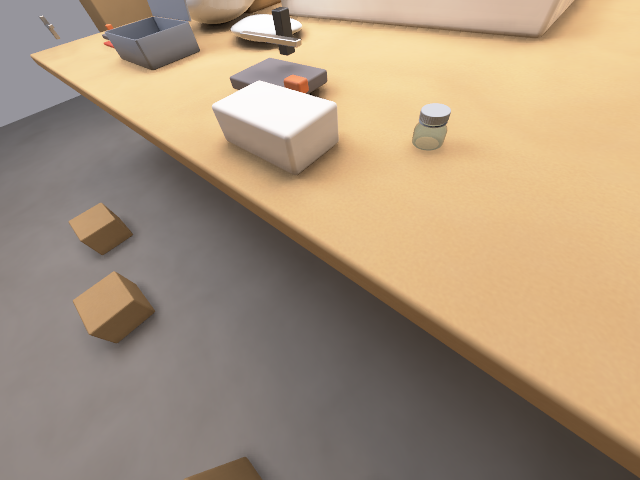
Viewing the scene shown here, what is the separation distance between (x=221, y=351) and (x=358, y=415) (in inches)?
21.81

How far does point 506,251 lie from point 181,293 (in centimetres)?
122.3

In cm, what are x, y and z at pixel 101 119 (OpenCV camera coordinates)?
(-213.2, -117.6, 236.5)

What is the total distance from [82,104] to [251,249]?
3.067m

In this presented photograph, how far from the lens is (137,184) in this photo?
65.66 inches

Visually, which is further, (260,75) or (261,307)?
(261,307)

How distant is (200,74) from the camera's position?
806 mm

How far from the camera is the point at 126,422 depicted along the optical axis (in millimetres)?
845

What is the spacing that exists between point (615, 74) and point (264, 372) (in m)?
1.257

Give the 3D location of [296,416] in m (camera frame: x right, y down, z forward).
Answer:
(-0.078, 0.585, 0.804)

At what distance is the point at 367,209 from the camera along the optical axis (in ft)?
1.230

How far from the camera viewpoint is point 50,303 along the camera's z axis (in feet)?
3.834

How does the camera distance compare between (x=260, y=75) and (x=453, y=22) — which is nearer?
(x=260, y=75)

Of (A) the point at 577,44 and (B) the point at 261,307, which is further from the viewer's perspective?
(B) the point at 261,307

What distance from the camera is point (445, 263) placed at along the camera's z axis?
1.008 ft

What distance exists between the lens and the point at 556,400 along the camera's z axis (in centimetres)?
22.1

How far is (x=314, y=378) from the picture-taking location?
0.864m

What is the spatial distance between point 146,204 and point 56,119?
2119 millimetres

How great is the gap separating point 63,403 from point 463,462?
1.383 meters

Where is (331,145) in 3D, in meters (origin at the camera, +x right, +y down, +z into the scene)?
(0.022, -0.183, 0.469)

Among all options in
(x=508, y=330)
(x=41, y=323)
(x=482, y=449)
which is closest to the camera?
(x=508, y=330)

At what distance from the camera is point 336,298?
103.1 cm

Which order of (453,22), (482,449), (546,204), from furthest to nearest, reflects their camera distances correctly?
(453,22)
(482,449)
(546,204)
